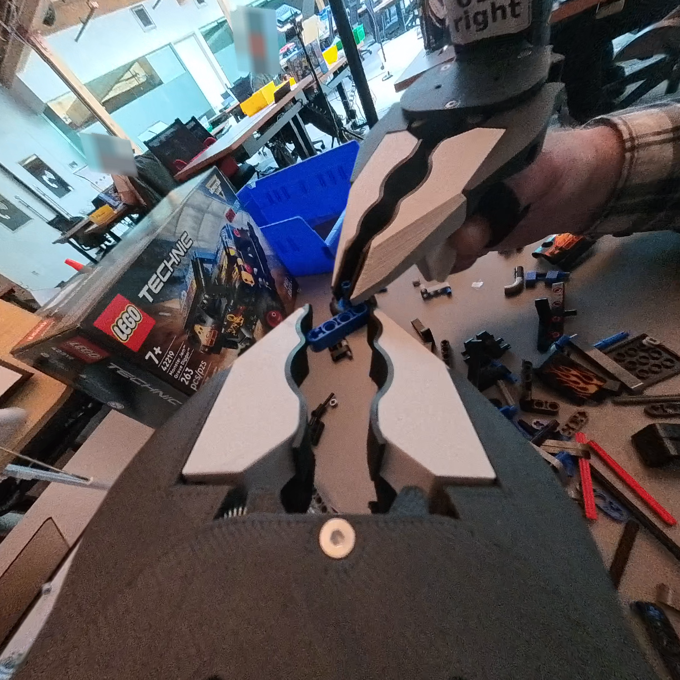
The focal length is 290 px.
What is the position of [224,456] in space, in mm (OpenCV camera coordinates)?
(-27, 27, 66)

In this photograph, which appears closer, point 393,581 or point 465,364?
point 393,581

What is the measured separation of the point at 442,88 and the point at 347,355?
22.6 centimetres

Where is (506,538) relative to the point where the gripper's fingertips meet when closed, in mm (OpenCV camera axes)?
(30, 52, -99)

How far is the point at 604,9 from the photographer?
94.7 cm

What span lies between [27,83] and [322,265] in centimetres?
771.6

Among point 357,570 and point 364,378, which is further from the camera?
point 364,378

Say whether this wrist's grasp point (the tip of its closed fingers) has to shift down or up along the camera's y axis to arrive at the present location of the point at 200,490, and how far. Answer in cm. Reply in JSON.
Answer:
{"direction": "down", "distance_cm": 4.7}

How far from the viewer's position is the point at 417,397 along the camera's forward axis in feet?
0.270

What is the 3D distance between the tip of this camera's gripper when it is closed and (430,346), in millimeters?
133

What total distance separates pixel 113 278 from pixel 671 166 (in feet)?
1.161

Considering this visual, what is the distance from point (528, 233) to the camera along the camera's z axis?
194 millimetres

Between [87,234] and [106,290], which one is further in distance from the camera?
[87,234]

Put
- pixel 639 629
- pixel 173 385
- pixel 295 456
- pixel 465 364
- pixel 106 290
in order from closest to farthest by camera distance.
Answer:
pixel 295 456
pixel 639 629
pixel 106 290
pixel 173 385
pixel 465 364

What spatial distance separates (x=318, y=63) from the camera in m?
2.460

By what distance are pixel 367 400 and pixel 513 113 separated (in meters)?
0.222

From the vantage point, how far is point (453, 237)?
15.1 centimetres

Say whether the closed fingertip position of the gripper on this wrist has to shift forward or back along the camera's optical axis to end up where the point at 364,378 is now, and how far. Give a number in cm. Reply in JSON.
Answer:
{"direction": "forward", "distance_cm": 13.9}

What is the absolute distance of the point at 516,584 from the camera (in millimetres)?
44

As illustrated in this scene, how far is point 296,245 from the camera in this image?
0.406m

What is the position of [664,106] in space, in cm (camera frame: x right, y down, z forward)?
(19.4, -14.0, 17.1)

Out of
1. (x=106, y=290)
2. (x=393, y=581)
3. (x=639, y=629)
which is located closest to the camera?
(x=393, y=581)

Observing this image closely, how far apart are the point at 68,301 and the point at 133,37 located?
25.002 ft

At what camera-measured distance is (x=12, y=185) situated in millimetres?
4659

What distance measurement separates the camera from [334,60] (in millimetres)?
2788

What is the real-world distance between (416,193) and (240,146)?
231.8cm

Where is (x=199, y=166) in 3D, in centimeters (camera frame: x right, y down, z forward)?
(-100.0, -123.3, 203.2)
